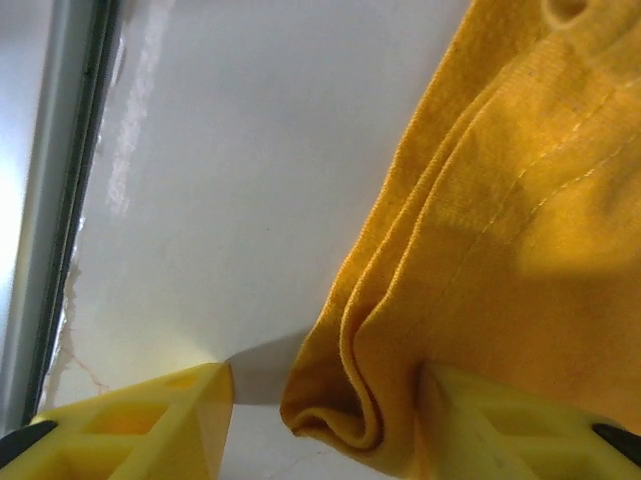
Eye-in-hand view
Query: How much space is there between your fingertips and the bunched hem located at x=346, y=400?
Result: 0.3 inches
